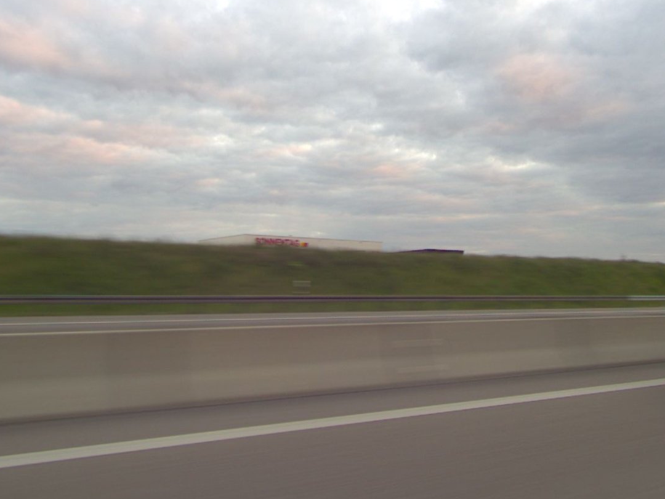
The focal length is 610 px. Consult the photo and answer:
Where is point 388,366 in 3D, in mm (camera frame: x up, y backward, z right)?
(-1491, -7967, 737)

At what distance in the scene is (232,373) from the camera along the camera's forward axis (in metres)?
6.84

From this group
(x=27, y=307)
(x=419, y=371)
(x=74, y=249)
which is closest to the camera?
(x=419, y=371)

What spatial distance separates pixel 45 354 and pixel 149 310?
64.3ft

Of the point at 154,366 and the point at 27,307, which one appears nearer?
the point at 154,366

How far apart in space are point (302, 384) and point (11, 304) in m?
18.1

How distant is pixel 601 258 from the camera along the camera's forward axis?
175ft

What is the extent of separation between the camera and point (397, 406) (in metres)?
6.83

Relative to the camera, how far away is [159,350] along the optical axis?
21.1 feet

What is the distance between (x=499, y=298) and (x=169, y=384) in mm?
30276

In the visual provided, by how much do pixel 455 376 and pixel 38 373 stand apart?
17.5ft

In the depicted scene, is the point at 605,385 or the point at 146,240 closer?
the point at 605,385

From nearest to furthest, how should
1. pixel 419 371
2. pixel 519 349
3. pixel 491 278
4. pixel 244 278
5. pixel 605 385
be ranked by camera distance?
pixel 605 385 < pixel 419 371 < pixel 519 349 < pixel 244 278 < pixel 491 278

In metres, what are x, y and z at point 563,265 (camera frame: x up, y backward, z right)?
(-1.26, -47.96, 17.99)

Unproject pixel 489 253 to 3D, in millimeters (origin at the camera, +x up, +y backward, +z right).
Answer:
(-323, -47014, 12051)

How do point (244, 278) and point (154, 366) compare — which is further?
point (244, 278)

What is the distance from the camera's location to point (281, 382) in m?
7.03

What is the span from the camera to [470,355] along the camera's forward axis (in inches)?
347

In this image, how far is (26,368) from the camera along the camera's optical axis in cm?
575

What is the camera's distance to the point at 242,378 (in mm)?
6870

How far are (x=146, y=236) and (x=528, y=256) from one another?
31.1 m

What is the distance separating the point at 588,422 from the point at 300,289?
87.6 feet

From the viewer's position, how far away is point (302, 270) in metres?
34.5
